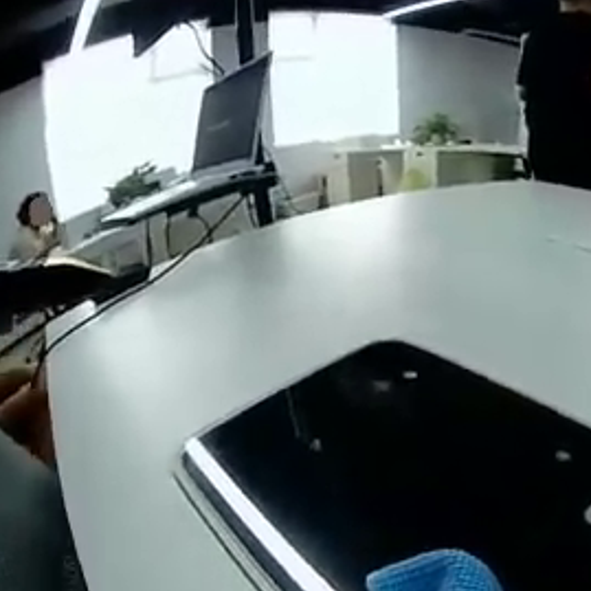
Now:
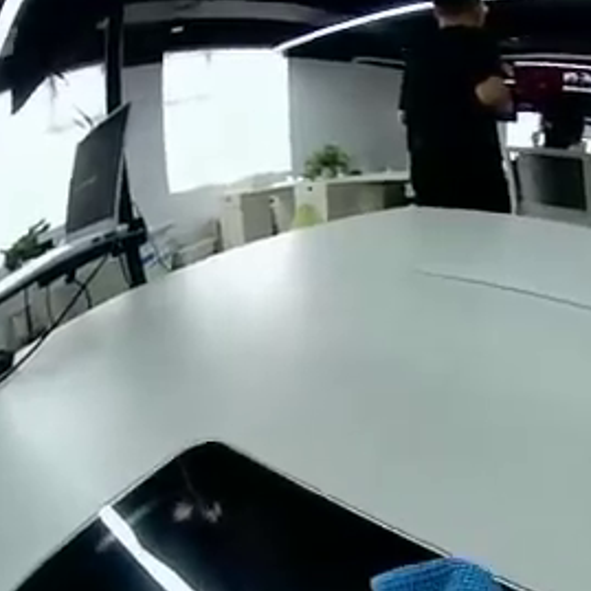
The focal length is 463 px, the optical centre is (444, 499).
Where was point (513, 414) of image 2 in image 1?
out of view
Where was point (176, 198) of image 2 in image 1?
[282, 151]
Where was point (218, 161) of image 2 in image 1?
[324, 120]
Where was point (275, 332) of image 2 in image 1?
[426, 270]
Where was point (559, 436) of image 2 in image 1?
out of view
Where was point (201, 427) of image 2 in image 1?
[372, 331]
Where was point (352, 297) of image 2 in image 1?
[490, 251]
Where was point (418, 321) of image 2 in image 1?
[553, 277]
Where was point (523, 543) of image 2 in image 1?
out of view
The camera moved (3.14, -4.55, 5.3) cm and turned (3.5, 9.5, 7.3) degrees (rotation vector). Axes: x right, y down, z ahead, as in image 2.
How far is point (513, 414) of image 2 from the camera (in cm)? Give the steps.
Match in image 1: out of view, so can't triangulate
Depth ≈ 25.5 cm
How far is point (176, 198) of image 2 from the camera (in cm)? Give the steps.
Match in image 1: (282, 151)
Lens distortion: too large to triangulate
Depth ≈ 320.9 cm
